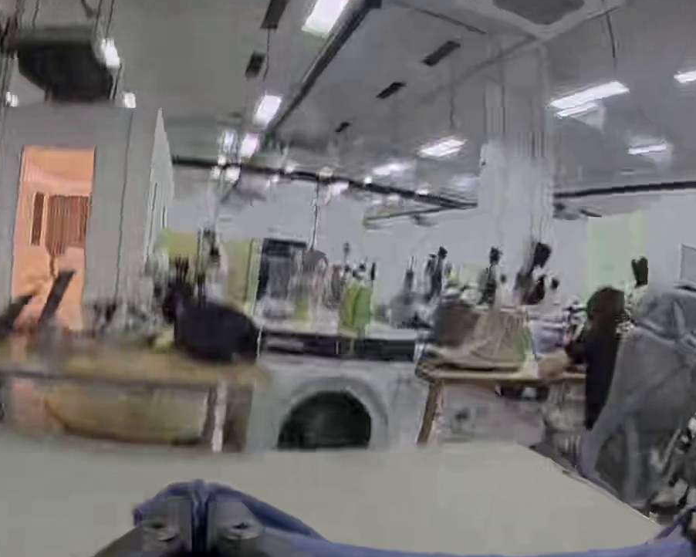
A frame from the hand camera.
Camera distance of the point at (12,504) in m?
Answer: From the viewpoint of this photo, the point at (12,504) is 0.54 m away.
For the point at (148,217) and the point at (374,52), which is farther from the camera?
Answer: Checking the point at (148,217) against the point at (374,52), the farther from the camera turns out to be the point at (374,52).
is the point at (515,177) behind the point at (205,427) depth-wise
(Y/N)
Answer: Y
